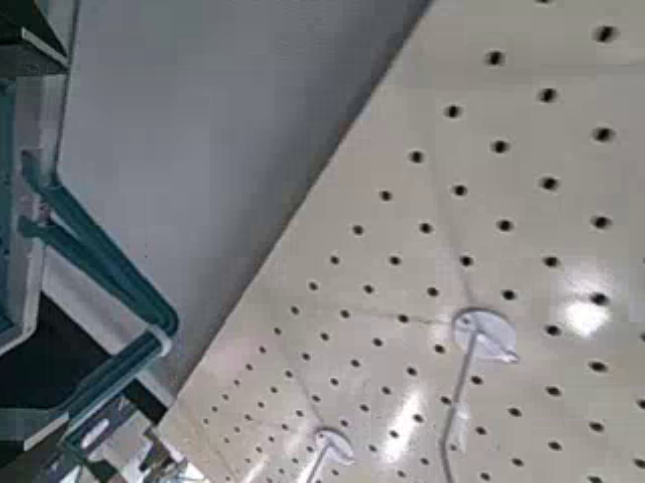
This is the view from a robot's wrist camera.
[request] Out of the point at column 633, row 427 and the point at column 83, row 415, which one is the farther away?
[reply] point at column 633, row 427
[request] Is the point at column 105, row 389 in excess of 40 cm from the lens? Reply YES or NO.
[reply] NO
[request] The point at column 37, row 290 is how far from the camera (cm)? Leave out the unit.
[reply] 29.5
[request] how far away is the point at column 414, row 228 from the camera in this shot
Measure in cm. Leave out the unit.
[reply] 25.7
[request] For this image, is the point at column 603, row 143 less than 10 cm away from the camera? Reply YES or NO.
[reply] NO
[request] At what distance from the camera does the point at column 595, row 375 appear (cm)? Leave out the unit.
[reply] 24.5
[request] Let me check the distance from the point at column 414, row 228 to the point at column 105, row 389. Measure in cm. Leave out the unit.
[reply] 18.1
